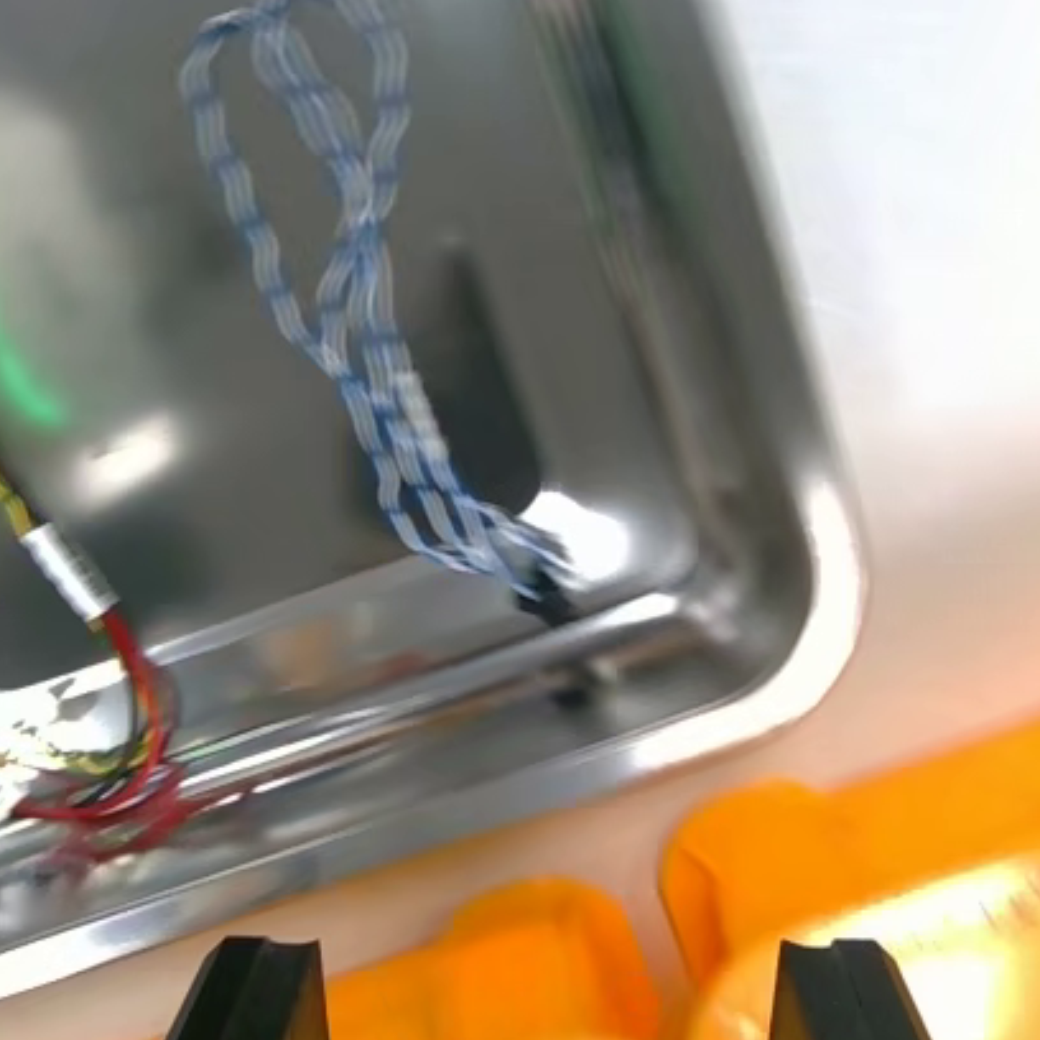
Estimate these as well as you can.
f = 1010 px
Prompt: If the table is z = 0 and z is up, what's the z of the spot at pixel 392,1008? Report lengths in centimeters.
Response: 2.2

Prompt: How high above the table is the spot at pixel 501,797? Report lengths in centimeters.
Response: 2.8

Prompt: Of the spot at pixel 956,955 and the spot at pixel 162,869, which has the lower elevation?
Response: spot at pixel 162,869

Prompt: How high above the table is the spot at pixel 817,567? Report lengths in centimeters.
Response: 3.0

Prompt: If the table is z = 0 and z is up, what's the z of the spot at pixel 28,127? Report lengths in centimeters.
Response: 0.0

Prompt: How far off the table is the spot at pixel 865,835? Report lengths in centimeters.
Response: 2.5

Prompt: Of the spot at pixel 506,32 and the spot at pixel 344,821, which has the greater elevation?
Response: spot at pixel 344,821

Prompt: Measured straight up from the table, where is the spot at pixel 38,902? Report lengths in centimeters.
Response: 2.0

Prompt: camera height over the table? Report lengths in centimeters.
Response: 22.7

